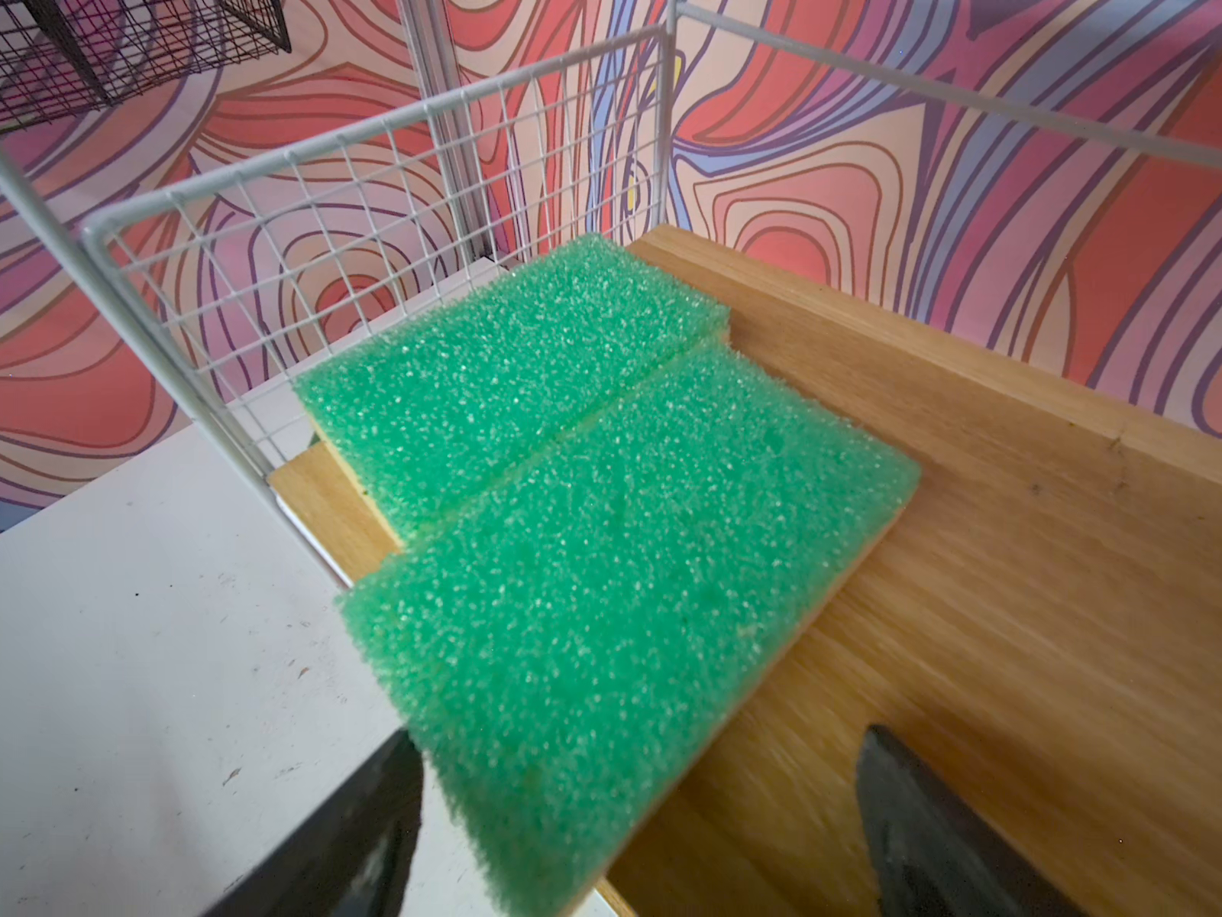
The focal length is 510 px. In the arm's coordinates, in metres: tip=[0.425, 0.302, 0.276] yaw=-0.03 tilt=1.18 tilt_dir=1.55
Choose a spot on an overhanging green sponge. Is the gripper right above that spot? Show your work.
Overhanging green sponge: pixel (573, 632)
Spot straight below the gripper: (626, 751)
Error right in the picture ≈ -0.010 m
Error up in the picture ≈ 0.017 m
Picture right, in the arm's axes = (cos(yaw), sin(yaw)) = (cos(-0.03), sin(-0.03)) = (1.000, -0.030)
Picture up, in the arm's axes = (-sin(yaw), cos(yaw)) = (0.030, 1.000)
Move = error right × picture right + error up × picture up = -0.010 × (1.000, -0.030) + 0.017 × (0.030, 1.000) = (-0.009, 0.017) m
New position = tip + move = (0.425, 0.302) + (-0.009, 0.017) = (0.416, 0.319) m
Length of the move = √((-0.009)² + 0.017²) = 0.019 m
Lined up (within 0.02 m)? 0.019 < 0.02, so yes
